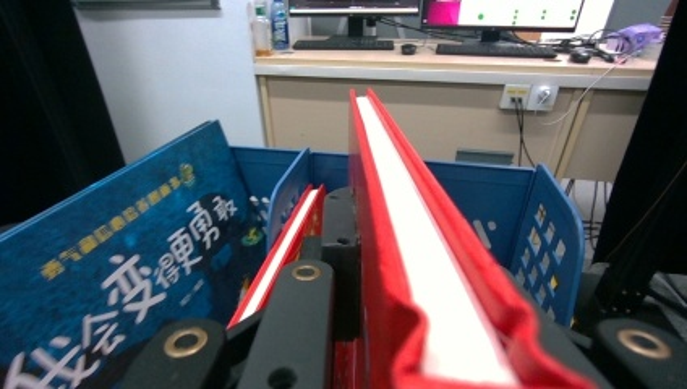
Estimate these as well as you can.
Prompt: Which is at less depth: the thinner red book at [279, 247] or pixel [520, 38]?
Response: The thinner red book at [279, 247] is in front.

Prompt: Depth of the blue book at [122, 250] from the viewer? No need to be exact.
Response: I'd say 19 cm.

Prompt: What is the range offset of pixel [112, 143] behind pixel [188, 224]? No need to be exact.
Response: Something like 116 cm.

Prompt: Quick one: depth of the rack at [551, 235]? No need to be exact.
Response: I'd say 21 cm.

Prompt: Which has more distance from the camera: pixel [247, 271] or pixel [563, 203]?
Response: The farther one is pixel [247, 271].

